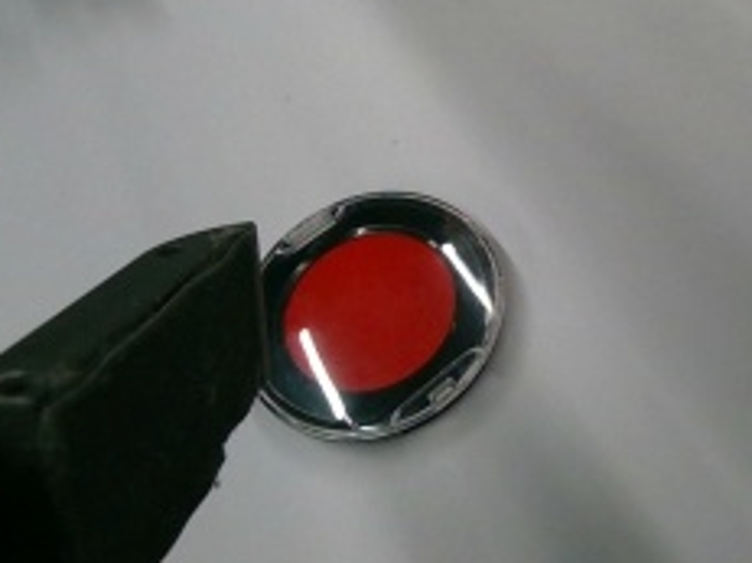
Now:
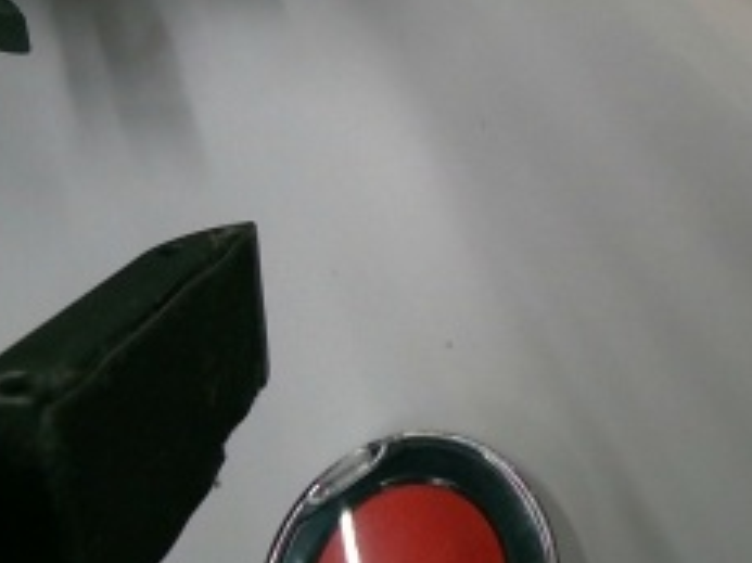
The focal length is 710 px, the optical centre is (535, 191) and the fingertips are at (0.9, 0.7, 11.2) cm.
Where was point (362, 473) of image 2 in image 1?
[324, 231]
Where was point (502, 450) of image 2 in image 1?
[452, 212]
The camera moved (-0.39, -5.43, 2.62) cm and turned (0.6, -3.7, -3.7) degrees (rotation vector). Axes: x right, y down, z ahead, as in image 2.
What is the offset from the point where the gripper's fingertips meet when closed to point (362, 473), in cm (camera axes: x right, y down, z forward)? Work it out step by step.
Same point in image 1: (324, 231)
Lens distortion: small
Without the rotation = (324, 231) rotated by (-0.6, 3.7, 3.7) degrees = (371, 226)
Shift in y = 226 − 473 = -247 px
Pixels from centre = 226 − 191 = 35 px
Depth = (focal length × move down − pixels from centre × move ahead) / shift = (710 × (-5.43) − 35 × 2.62) / (-247) = (-3855.3 − 91.7) / (-247) = -3947 / (-247) = 16.0 cm
Right of the camera = (x − centre x) × depth / focal length = (362 − 535) × 16.0 / 710 = -3.9 cm
Down from the camera = (y − centre y) × depth / focal length = (473 − 191) × 16.0 / 710 = 6.4 cm
Offset = (right, down, depth) − fingertips = (-3.9, 6.4, 16.0) − (0.9, 0.7, 11.2) = (-4.8, 5.7, 4.8) cm
Between the fingers? no
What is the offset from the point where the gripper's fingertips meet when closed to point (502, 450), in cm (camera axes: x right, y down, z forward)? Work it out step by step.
Same point in image 1: (452, 212)
Lens distortion: small
Without the rotation = (452, 212) rotated by (-0.6, 3.7, 3.7) degrees = (497, 215)
Shift in y = 215 − 450 = -235 px
Pixels from centre = 215 − 191 = 24 px
Depth = (focal length × move down − pixels from centre × move ahead) / shift = (710 × (-5.43) − 24 × 2.62) / (-235) = (-3855.3 − 62.88) / (-235) = -3918.18 / (-235) = 16.7 cm
Right of the camera = (x − centre x) × depth / focal length = (502 − 535) × 16.7 / 710 = -0.8 cm
Down from the camera = (y − centre y) × depth / focal length = (450 − 191) × 16.7 / 710 = 6.1 cm
Offset = (right, down, depth) − fingertips = (-0.8, 6.1, 16.7) − (0.9, 0.7, 11.2) = (-1.7, 5.4, 5.5) cm
Between the fingers? no
